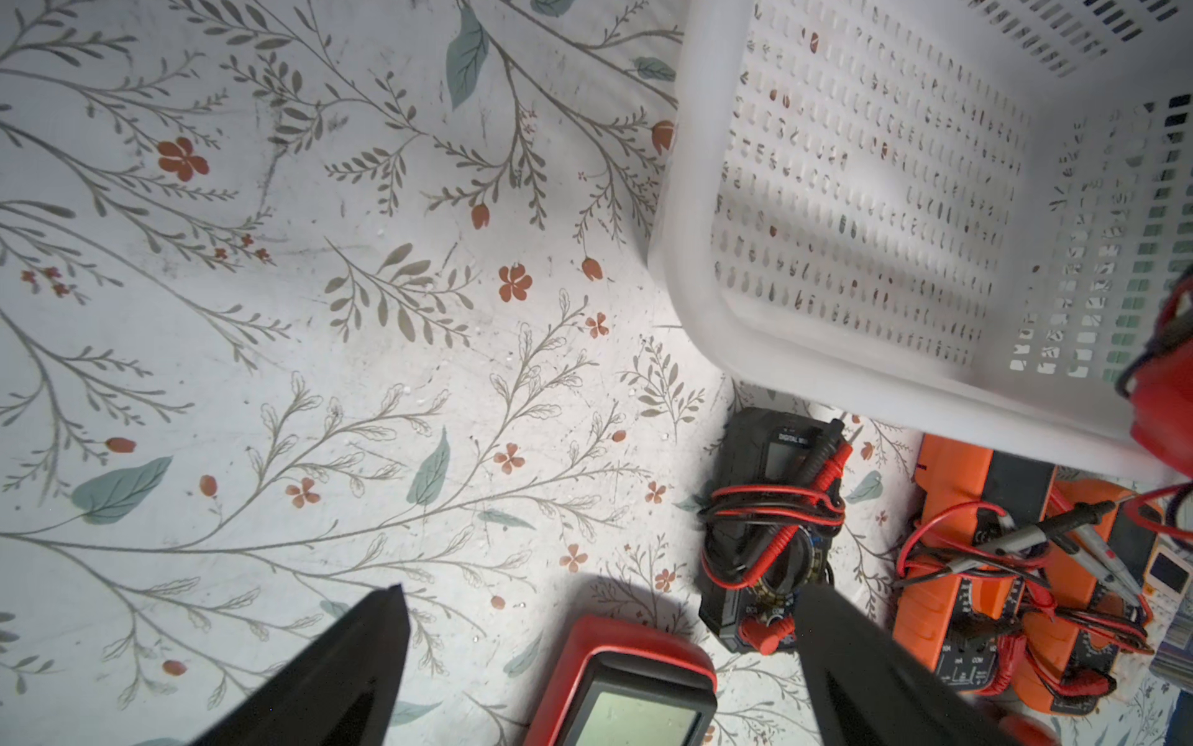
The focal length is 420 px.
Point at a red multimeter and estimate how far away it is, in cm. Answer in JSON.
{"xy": [631, 687], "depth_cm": 20.3}
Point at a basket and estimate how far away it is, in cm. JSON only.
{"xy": [929, 169], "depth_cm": 26.5}
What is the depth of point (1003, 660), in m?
0.285
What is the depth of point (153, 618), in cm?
16.7
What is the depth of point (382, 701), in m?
0.090
